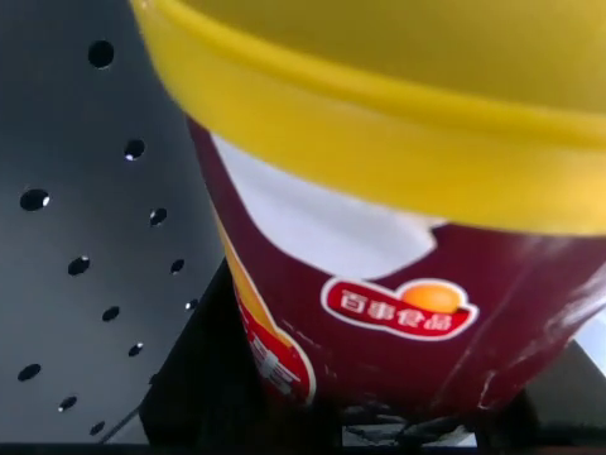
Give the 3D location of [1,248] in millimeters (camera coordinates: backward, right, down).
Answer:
(-106, -72, 5)

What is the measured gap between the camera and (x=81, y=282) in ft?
0.42

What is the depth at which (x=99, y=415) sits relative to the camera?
16.5 cm

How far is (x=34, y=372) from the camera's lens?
132mm

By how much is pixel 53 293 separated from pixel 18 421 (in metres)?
0.05

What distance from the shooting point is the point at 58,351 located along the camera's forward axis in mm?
135

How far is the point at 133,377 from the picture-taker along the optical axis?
0.17 metres

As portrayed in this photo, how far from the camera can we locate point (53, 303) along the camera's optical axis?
0.12 metres

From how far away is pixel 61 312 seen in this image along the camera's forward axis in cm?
12.8

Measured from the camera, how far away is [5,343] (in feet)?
0.39

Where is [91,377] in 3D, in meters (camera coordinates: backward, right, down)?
(-0.151, -0.073, 0.052)

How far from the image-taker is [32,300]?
0.390 feet

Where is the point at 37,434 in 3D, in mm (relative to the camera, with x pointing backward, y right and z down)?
(-146, -89, 69)
